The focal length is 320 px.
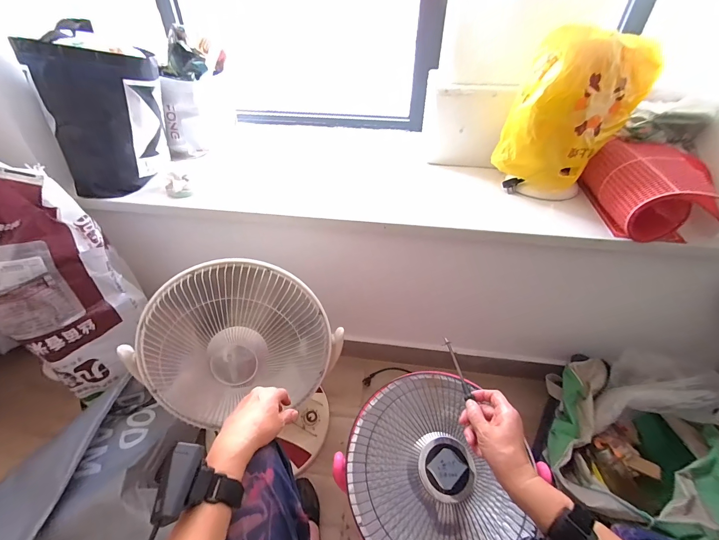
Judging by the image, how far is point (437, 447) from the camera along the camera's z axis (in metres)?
0.55

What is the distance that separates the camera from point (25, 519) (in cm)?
63.9

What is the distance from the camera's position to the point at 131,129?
2.598 feet

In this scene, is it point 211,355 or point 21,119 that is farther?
point 21,119

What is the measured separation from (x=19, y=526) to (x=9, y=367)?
2.146ft

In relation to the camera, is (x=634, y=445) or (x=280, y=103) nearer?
(x=634, y=445)

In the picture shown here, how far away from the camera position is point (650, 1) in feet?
2.72

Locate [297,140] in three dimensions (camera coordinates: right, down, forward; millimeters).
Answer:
(-228, -477, 1186)

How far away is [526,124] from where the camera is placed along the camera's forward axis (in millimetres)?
719

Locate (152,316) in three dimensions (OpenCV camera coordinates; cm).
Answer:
(-41.1, 9.2, 63.8)

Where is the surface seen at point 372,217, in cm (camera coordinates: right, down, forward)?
(4.0, -16.2, 100.0)

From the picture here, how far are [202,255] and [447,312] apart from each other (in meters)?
0.71

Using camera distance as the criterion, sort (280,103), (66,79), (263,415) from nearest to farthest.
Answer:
1. (263,415)
2. (66,79)
3. (280,103)

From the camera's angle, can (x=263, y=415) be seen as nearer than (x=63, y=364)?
Yes

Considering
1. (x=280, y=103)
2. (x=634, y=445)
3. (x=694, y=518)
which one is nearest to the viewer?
(x=694, y=518)

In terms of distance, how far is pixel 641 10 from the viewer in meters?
0.85

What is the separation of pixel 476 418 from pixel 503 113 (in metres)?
0.72

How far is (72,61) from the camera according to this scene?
68.9 centimetres

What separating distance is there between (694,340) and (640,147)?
48.4 cm

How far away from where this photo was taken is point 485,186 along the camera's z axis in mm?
888

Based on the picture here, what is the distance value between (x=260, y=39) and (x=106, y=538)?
4.956ft

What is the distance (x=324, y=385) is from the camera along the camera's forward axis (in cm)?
100.9

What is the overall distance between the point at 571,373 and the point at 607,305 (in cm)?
21.4
